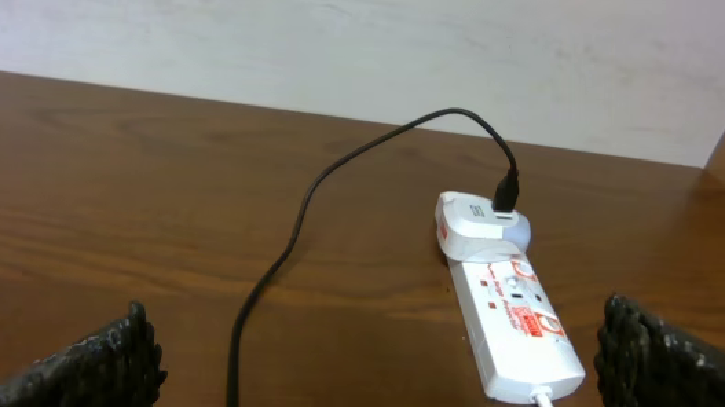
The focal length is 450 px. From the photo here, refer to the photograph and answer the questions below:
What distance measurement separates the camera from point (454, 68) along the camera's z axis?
0.571 metres

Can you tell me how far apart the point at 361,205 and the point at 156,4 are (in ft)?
1.156

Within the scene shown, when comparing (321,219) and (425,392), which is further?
(321,219)

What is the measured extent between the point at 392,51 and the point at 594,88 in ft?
0.912

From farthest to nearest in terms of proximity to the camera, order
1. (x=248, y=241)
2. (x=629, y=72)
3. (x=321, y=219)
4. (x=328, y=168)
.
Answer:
(x=629, y=72), (x=328, y=168), (x=321, y=219), (x=248, y=241)

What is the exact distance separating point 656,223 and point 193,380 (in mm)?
486

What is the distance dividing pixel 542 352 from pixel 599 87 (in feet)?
1.455

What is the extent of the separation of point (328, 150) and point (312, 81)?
10.5cm

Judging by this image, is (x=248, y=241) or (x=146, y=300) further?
(x=248, y=241)

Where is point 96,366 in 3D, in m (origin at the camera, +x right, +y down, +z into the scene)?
(-0.045, 0.028, 0.077)

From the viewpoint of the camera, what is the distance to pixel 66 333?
28.3 cm

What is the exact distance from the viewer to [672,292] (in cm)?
38.6

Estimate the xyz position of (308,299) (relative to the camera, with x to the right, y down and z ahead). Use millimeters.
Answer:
(-39, 70, 332)

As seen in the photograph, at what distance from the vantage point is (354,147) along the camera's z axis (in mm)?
552

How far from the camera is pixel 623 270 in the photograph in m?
0.405

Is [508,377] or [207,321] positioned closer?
[508,377]

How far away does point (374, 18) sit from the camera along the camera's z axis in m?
0.539

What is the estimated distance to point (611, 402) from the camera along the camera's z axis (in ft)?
0.280

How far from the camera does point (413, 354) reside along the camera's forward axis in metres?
0.301

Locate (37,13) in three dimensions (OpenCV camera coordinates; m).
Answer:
(-0.390, -0.229, 0.531)

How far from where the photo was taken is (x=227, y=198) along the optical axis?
42.8 cm

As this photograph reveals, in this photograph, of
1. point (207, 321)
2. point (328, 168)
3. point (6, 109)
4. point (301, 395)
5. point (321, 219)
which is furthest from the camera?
point (6, 109)

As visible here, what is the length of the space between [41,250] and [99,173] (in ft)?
0.389
